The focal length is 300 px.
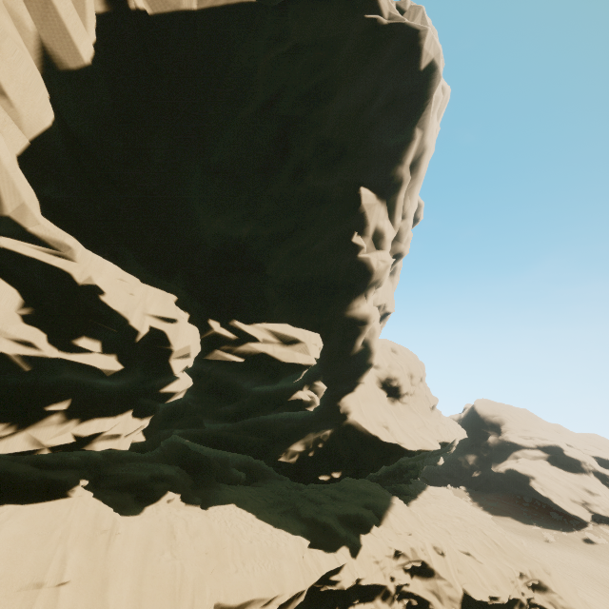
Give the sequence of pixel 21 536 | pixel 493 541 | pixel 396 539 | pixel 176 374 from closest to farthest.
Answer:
1. pixel 21 536
2. pixel 176 374
3. pixel 396 539
4. pixel 493 541

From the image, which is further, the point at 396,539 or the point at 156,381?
the point at 396,539

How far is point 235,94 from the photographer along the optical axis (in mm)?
15336

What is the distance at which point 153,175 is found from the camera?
1477cm

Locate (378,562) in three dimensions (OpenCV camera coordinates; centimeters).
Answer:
(423, 1483, 1748)

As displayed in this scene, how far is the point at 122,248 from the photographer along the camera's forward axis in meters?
12.9

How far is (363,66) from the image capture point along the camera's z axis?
54.2 ft

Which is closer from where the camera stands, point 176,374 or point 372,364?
point 176,374

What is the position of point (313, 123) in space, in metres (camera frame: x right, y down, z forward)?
(0.51, -10.21, 17.16)

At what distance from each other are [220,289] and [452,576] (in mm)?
22309

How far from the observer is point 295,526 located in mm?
17859

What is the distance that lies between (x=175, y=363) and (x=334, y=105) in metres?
16.1

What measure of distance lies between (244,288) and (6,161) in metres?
10.9

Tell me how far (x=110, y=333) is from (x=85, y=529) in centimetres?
665

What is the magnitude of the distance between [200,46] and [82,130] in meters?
6.60

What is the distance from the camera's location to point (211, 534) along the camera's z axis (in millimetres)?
13531

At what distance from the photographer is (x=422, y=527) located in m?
21.5

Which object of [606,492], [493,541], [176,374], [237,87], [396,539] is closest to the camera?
[176,374]

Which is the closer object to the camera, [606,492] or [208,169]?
[208,169]

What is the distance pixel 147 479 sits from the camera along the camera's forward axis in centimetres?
1521

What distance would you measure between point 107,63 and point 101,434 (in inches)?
538

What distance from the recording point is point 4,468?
9844 millimetres

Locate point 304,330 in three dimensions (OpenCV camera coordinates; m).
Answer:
(-0.03, 1.55, 17.98)
